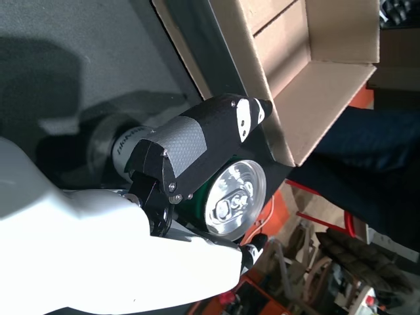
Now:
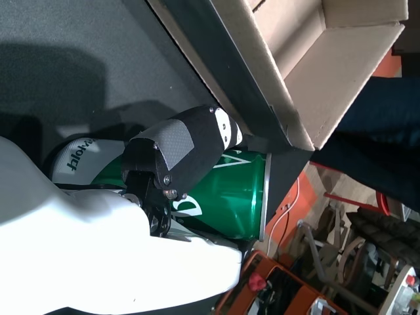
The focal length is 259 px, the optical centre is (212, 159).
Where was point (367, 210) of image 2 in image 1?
[335, 231]
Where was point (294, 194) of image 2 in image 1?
[268, 211]
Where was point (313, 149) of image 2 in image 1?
[293, 165]
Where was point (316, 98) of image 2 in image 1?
[299, 121]
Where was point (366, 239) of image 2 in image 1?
[332, 259]
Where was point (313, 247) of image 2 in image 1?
[282, 264]
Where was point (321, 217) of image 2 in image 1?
[291, 235]
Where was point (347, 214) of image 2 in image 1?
[316, 233]
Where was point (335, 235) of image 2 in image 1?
[303, 254]
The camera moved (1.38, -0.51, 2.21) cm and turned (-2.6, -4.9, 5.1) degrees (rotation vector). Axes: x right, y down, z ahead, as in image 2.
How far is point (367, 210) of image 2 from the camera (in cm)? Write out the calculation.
Match in image 1: (335, 231)
Lens distortion: small
Without the rotation = (335, 231) rotated by (2.6, 4.9, -5.1) degrees = (368, 209)
Disparity in x = 368 - 367 = 1 px, too small to triangulate
Depth by eye: about 225.3 cm
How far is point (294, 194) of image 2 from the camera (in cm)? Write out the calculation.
Match in image 1: (268, 211)
Lens distortion: small
Without the rotation = (268, 211) rotated by (2.6, 4.9, -5.1) degrees = (295, 194)
Disparity in x = 295 - 294 = 1 px, too small to triangulate
Depth by eye: about 203.7 cm
